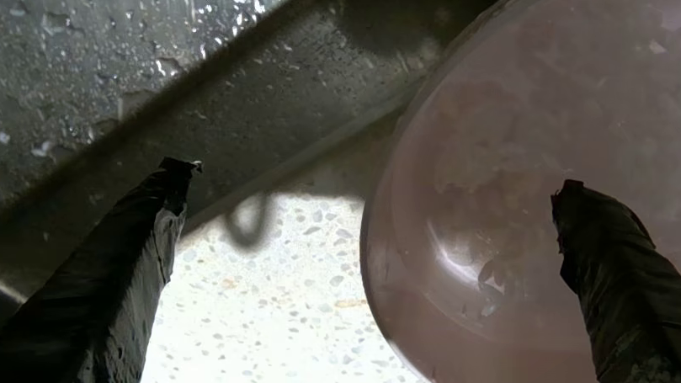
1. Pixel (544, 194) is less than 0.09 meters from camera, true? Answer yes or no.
no
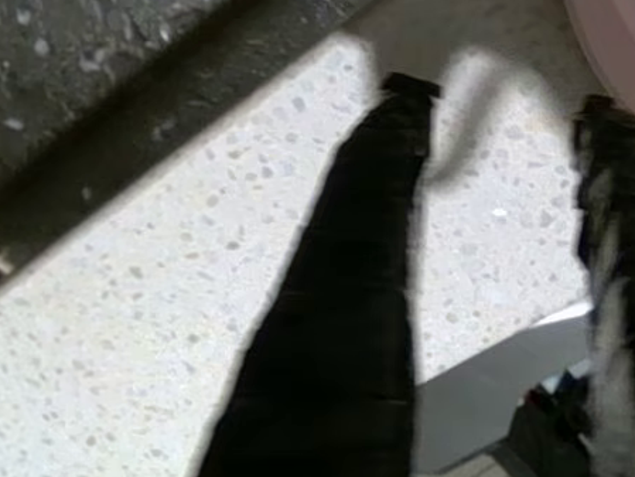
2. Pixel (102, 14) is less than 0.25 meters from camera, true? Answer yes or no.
no
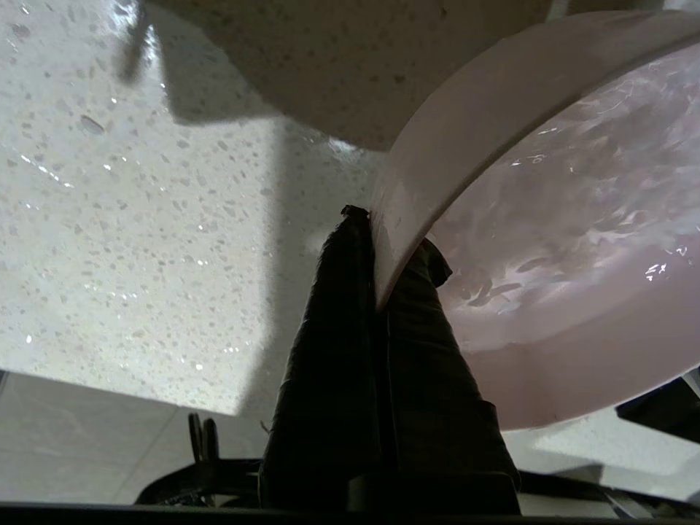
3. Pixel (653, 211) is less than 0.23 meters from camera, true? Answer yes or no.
yes
